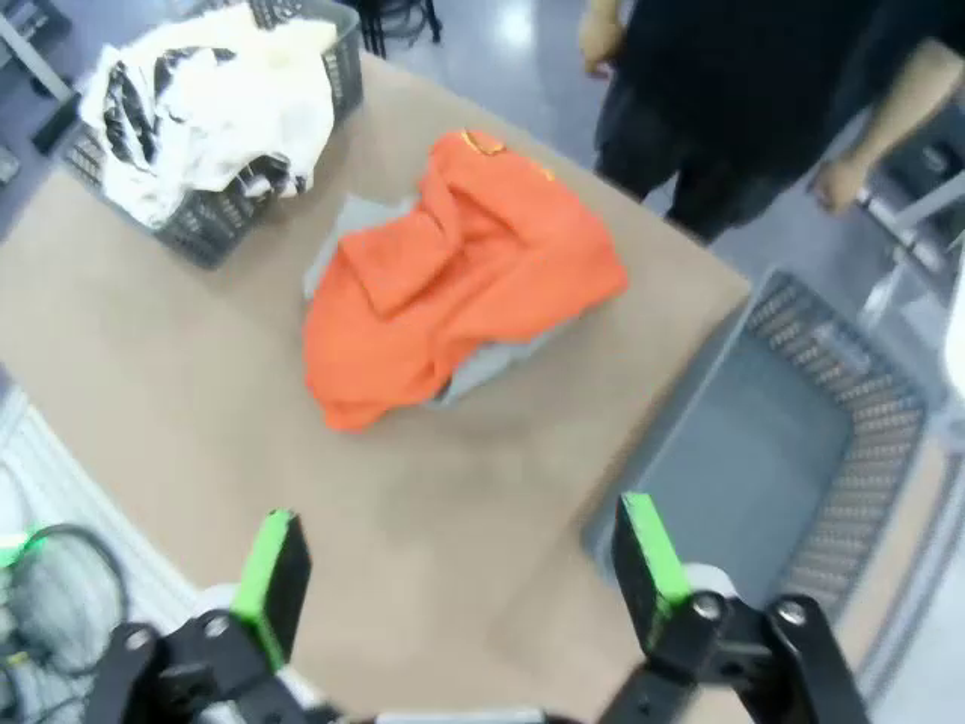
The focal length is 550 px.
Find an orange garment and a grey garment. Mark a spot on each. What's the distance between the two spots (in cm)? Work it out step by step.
Orange garment: pixel (454, 288), depth ≈ 45.9 cm
Grey garment: pixel (505, 361), depth ≈ 48.4 cm
Offset in the image plane ≈ 7.5 cm
Depth offset = 48.4 − 45.9 = 2.5 cm
Distance = √(offset in the image plane² + depth offset²) = √(7.5² + 2.5²) = 7.9 cm
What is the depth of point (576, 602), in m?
0.472
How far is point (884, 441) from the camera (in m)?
0.436
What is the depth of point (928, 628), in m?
0.462
